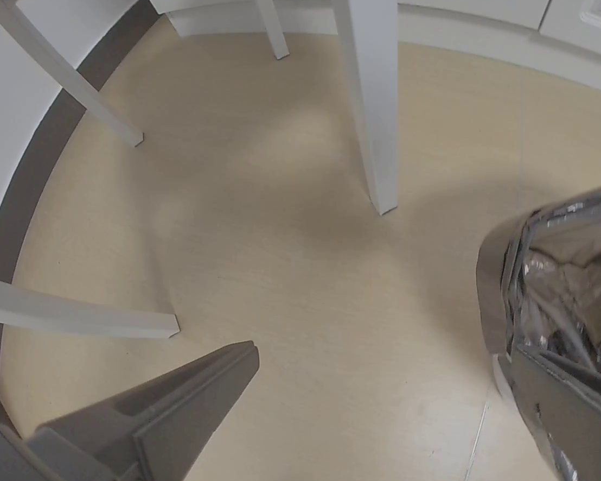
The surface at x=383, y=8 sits 0.100 meters from the camera.
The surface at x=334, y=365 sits 0.312 meters from the camera.
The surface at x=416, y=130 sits 0.357 meters from the camera.
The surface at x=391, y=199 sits 0.308 meters from the camera.
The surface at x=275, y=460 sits 0.305 meters from the camera.
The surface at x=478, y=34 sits 0.317 meters from the camera.
